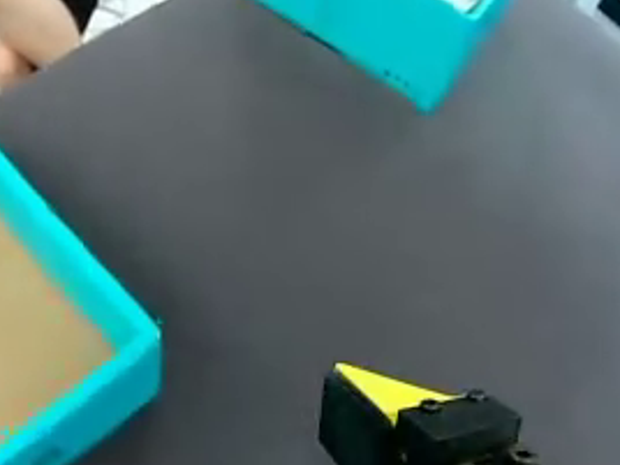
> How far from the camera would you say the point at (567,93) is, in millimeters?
The depth is 677 millimeters.
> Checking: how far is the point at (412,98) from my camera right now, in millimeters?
That's 550 millimeters.
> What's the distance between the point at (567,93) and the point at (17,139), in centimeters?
76 centimeters or so.
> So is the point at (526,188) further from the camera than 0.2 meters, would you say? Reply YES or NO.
YES
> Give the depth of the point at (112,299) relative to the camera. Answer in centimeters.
Approximately 22 centimeters.
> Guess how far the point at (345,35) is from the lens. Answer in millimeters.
Close to 544 millimeters.
